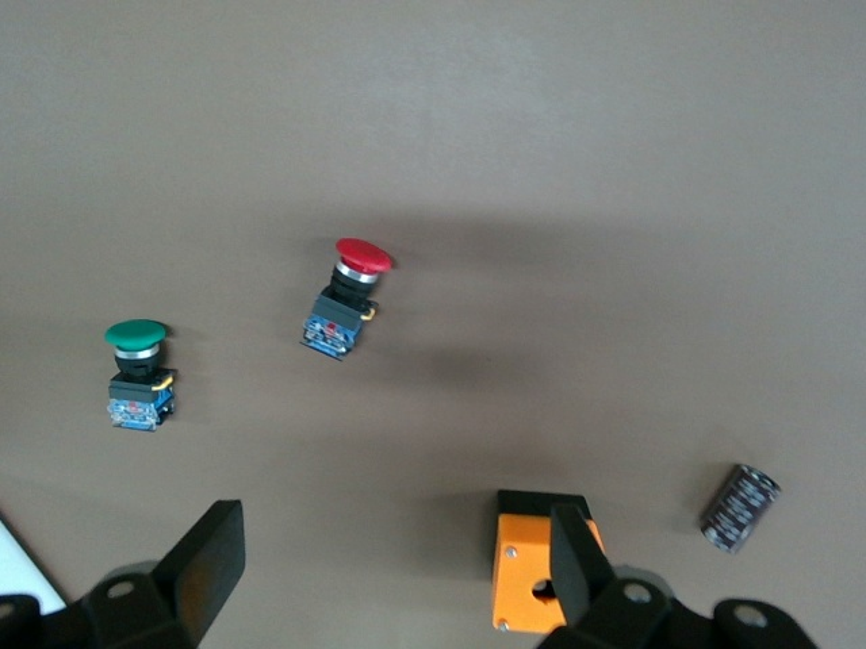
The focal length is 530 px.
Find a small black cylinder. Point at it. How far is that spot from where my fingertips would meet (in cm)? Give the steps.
Where the fingertips would meet: at (402, 517), depth ~ 16.4 cm
Small black cylinder: at (740, 507), depth ~ 38.6 cm
Forward = object depth - fingertip depth = 38.6 - 16.4 = 22.2 cm
Right of the fingertips ~ 23.7 cm
Down from the fingertips ~ 7.5 cm
Straight-line distance = sqrt(forward**2 + right**2 + down**2) = sqrt(22.2**2 + 23.7**2 + 7.5**2) = 33.3 cm
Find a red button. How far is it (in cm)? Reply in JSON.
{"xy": [349, 298], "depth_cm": 35.4}
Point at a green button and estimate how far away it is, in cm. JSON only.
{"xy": [138, 372], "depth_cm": 37.6}
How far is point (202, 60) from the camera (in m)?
0.33
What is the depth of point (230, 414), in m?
0.41
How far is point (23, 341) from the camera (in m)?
0.41
